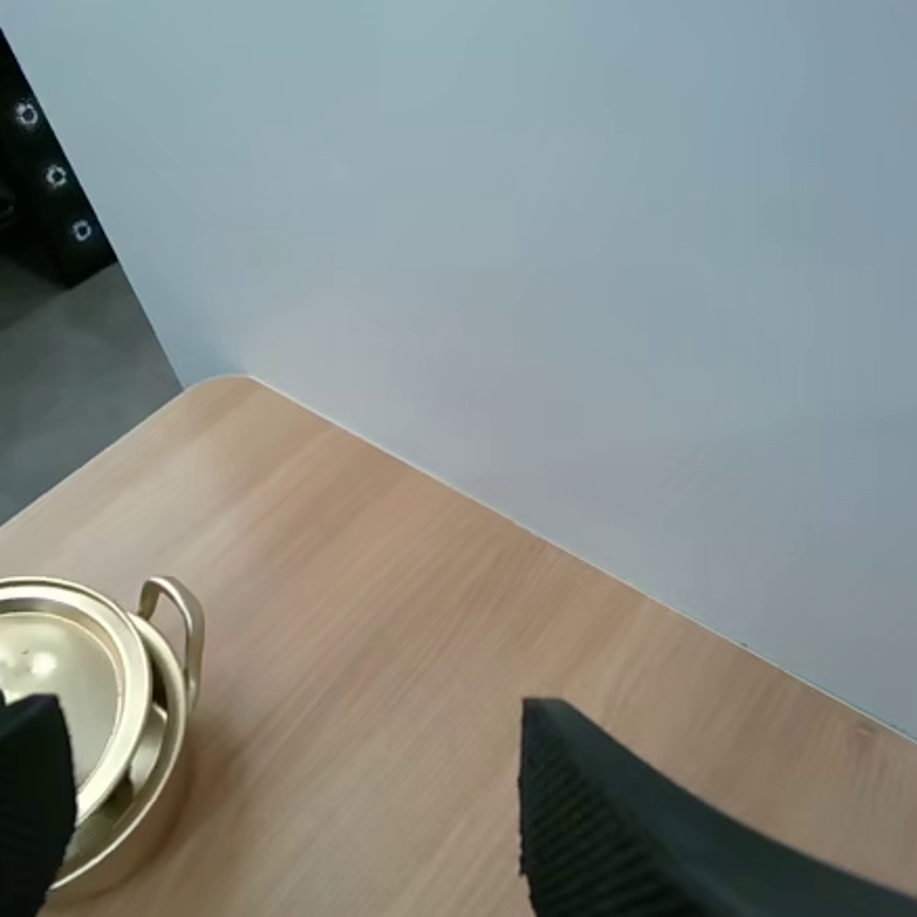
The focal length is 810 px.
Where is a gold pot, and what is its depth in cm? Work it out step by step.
Pixel: (38, 636)
Endpoints: (30, 579), (168, 828)
Size in the image = √((168 - 30)² + (828 - 579)²) = 285 px
True size ≈ 15.5 cm
Depth = focal length · true size / size in the image = 810 · 15.5 / 285 = 44.1 cm
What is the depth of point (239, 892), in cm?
42.1
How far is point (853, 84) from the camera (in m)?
0.245
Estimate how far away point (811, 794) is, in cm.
41.0
